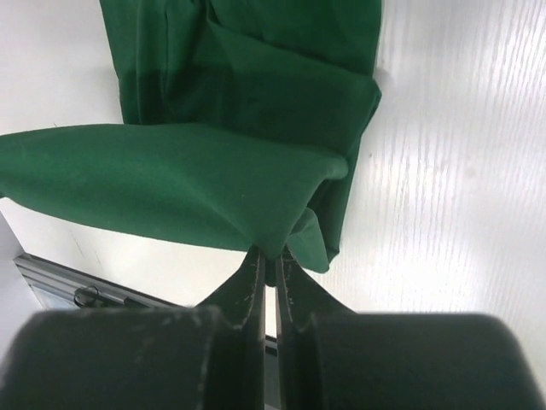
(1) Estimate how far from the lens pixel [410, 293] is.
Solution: Approx. 29.7 cm.
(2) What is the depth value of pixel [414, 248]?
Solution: Approx. 27.4 cm.
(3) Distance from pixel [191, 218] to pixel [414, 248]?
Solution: Approx. 18.6 cm.
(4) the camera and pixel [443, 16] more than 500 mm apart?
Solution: No.
